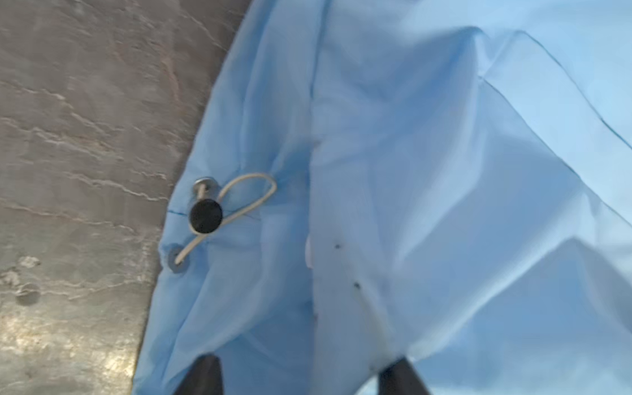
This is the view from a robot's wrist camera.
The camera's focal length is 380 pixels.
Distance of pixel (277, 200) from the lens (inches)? ~8 in
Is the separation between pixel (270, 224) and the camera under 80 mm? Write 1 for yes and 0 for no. 0
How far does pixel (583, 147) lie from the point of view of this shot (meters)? ~0.21 m
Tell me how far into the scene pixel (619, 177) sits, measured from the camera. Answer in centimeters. ~22 cm
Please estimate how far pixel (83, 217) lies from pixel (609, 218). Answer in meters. ~0.28 m
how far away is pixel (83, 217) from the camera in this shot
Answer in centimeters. ~17 cm
